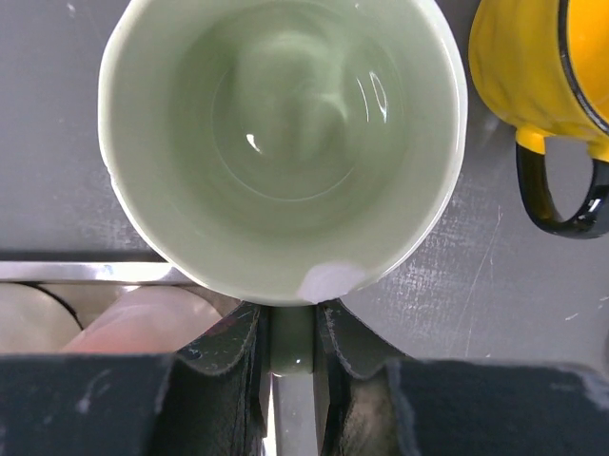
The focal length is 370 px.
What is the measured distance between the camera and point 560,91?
0.368 feet

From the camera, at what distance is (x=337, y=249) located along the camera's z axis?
11.7 cm

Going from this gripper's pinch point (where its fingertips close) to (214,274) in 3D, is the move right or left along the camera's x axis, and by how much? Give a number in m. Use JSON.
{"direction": "left", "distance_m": 0.021}

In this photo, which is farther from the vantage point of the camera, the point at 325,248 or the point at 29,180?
the point at 29,180

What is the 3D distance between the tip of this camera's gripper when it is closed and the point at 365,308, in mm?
90

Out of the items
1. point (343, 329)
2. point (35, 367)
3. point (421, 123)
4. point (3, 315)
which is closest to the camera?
point (35, 367)

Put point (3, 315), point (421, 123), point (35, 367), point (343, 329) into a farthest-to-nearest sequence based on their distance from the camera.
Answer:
point (3, 315) → point (421, 123) → point (343, 329) → point (35, 367)

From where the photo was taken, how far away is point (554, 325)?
22.1 cm

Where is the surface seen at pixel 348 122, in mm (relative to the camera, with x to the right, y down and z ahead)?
(19, -47, 161)

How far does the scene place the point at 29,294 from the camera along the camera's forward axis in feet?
0.744

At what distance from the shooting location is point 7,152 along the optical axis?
0.678ft

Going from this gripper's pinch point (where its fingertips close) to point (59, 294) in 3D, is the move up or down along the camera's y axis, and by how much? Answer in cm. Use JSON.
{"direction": "down", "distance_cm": 2.0}

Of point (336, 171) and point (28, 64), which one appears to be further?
point (28, 64)

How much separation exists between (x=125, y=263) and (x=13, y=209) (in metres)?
0.075

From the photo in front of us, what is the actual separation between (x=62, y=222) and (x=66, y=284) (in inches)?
1.57

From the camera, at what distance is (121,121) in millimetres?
101

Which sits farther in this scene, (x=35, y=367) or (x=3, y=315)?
(x=3, y=315)

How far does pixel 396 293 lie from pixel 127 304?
0.155 m

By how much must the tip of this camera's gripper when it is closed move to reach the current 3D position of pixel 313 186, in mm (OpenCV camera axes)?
(8, -39, 12)

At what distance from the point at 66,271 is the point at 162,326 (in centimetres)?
7.7

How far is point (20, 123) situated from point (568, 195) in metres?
0.298

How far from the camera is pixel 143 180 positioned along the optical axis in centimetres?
10.6

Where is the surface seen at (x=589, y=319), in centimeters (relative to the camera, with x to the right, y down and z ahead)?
(16.9, 5.3, 21.8)

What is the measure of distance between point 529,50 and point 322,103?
7.8cm

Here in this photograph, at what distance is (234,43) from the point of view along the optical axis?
0.136 metres

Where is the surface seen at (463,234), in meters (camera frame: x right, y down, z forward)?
(0.089, 0.002, 0.206)

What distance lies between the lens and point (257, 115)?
0.161 metres
